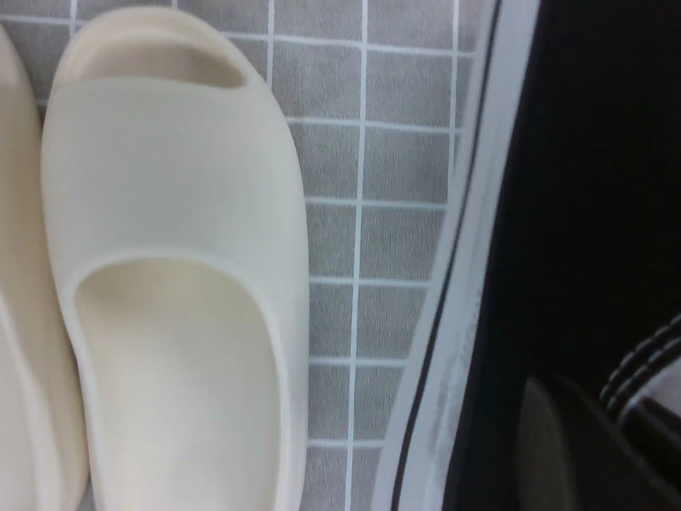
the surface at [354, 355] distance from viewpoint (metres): 0.32
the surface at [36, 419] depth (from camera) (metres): 0.27
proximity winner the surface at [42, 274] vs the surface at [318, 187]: surface at [42, 274]
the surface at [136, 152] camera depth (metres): 0.25
